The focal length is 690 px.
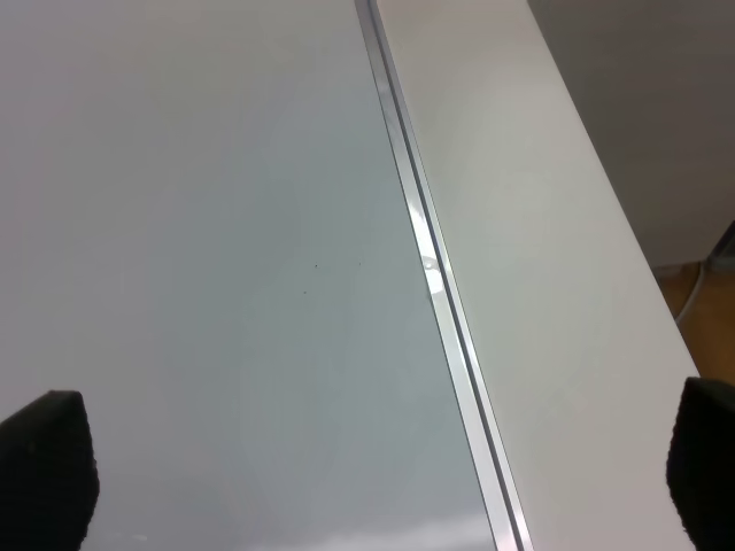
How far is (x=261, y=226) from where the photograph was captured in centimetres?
42.9

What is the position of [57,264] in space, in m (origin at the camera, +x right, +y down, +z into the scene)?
(-0.181, -0.009, 0.411)

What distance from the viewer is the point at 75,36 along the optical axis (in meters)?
0.54

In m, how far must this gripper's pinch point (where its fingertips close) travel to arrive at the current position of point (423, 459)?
0.23

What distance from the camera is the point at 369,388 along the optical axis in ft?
1.19

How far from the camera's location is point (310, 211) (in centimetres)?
43.7

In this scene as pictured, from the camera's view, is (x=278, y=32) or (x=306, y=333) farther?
(x=278, y=32)

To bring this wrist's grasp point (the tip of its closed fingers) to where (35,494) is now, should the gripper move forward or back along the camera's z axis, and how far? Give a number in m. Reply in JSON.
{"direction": "back", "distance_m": 0.021}

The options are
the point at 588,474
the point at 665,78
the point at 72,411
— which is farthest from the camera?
the point at 665,78

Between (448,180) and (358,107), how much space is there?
0.09 metres

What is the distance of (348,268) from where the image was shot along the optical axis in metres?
0.41

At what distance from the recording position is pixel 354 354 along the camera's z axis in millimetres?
376

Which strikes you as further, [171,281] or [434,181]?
[434,181]

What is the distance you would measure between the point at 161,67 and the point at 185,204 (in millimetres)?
144

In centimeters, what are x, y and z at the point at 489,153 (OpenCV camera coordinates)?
(8.5, -8.6, 46.9)

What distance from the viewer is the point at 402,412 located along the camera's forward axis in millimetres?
356

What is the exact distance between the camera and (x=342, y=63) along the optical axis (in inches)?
20.69

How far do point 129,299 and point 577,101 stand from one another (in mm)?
609

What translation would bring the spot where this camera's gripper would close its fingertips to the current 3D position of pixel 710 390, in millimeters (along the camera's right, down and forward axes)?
(51, -13, -7)

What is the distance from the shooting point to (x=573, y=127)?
0.48m

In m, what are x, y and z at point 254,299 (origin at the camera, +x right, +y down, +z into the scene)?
(-0.063, 0.011, 0.397)

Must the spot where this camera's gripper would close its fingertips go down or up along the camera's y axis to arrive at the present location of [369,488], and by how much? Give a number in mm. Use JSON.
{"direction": "down", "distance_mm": 69}

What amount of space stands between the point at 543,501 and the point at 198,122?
1.094 feet

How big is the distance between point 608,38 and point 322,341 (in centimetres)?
54.3

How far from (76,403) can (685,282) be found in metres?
1.23

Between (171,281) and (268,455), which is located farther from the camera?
(171,281)

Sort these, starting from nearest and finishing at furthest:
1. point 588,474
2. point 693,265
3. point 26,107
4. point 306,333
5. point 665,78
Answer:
point 588,474, point 306,333, point 26,107, point 665,78, point 693,265
